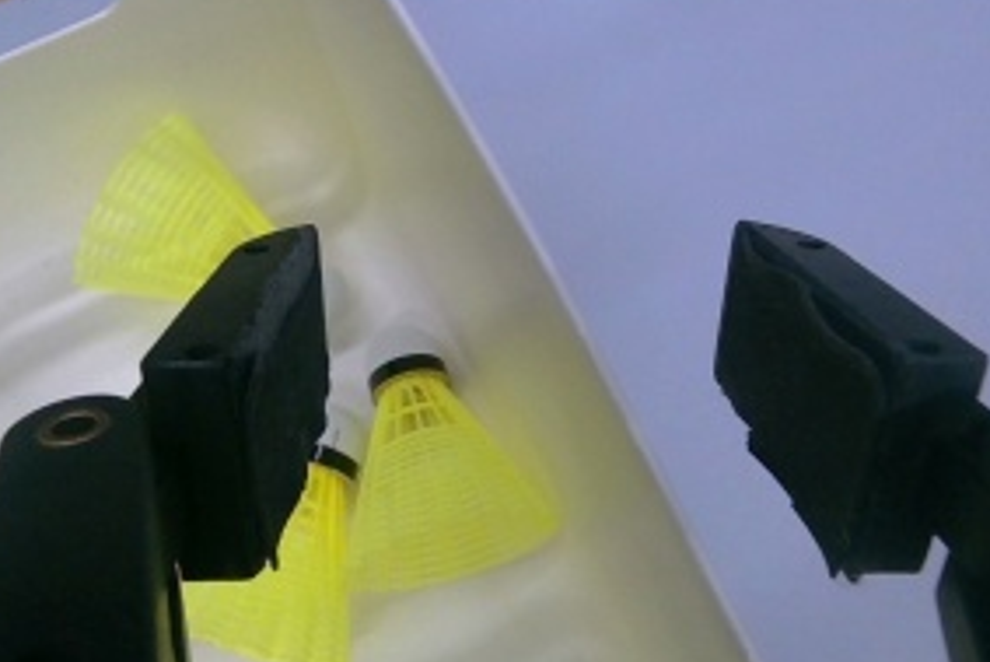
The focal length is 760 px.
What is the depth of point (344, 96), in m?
0.282
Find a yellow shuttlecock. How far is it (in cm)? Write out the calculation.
Pixel: (176, 215)
Opposite edges: (85, 284), (225, 168)
Size in pixels = √((225 − 85)² + (284 − 168)²) = 182 px
Physical size ≈ 6.5 cm
Depth = focal length × physical size ÷ size in pixels = 760 × 6.5 ÷ 182 = 27.1 cm
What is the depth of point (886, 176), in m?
0.298
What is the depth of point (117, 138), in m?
0.251
